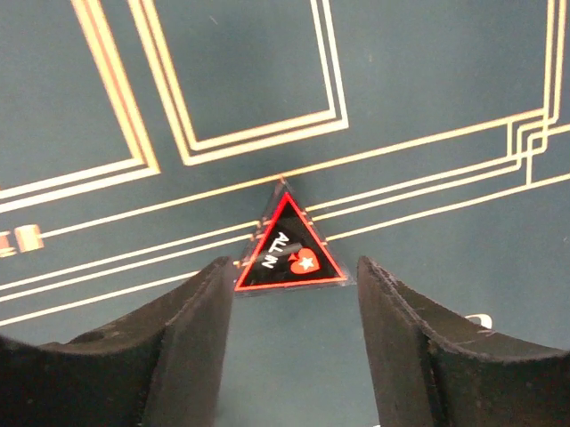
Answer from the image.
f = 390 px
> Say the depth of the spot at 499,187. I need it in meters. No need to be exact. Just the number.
0.20
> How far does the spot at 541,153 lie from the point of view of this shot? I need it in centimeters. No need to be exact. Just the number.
20
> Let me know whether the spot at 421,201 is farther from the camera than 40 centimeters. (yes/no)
No
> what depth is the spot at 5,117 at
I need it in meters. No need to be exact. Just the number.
0.17
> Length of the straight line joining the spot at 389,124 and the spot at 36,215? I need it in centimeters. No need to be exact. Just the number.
17
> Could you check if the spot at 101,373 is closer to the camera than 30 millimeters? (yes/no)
No
